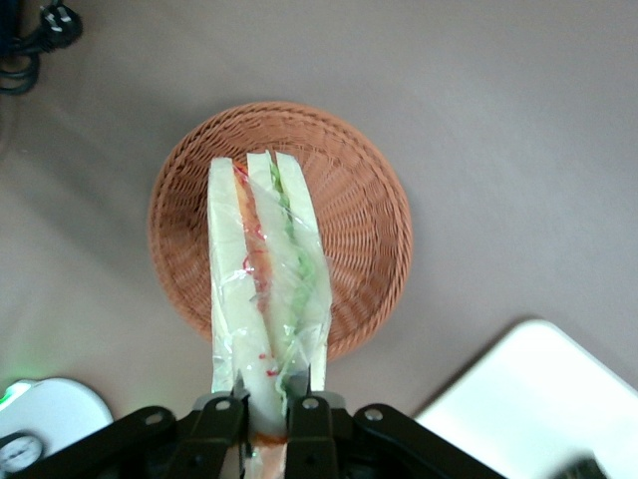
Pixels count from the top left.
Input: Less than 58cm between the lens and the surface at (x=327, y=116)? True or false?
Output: True
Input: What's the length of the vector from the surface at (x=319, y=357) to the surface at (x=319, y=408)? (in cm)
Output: The distance is about 3cm.
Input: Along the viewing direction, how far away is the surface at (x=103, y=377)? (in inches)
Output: About 22in.
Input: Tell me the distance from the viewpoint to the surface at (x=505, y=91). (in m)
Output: I'd estimate 0.40m.
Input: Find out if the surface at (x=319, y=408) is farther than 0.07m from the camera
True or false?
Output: True
